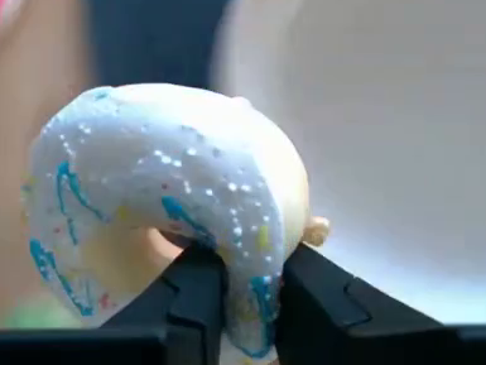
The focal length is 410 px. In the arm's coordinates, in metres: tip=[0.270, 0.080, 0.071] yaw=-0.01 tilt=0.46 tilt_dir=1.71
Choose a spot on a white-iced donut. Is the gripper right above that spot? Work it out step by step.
White-iced donut: at (164, 196)
Where the gripper would land: (247, 241)
Offset right in the image ≈ -0.017 m
Offset up in the image ≈ 0.011 m
Image right, in the arm's axes = (cos(yaw), sin(yaw)) = (cos(-0.01), sin(-0.01)) = (1.000, -0.010)
Image up, in the arm's axes = (-sin(yaw), cos(yaw)) = (0.010, 1.000)
Move = offset right × image right + offset up × image up = -0.017 × (1.000, -0.010) + 0.011 × (0.010, 1.000) = (-0.017, 0.011) m
Target = tip + move = (0.270, 0.080) + (-0.017, 0.011) = (0.253, 0.091) m
Distance to move = √((-0.017)² + 0.011²) = 0.02025 m
Lined up (within 0.02 m)? 0.02025 ≥ 0.02, so no
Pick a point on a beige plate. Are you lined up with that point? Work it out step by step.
Beige plate: at (429, 133)
Where the gripper would land: (247, 241)
Offset right in the image ≈ 0.084 m
Offset up in the image ≈ 0.044 m
Image right, in the arm's axes = (cos(yaw), sin(yaw)) = (cos(-0.01), sin(-0.01)) = (1.000, -0.010)
Image up, in the arm's axes = (-sin(yaw), cos(yaw)) = (0.010, 1.000)
Move = offset right × image right + offset up × image up = 0.084 × (1.000, -0.010) + 0.044 × (0.010, 1.000) = (0.084, 0.043) m
Target = tip + move = (0.270, 0.080) + (0.084, 0.043) = (0.354, 0.123) m
Distance to move = √(0.084² + 0.043²) = 0.094 m
Lined up (within 0.02 m)? 0.094 ≥ 0.02, so no
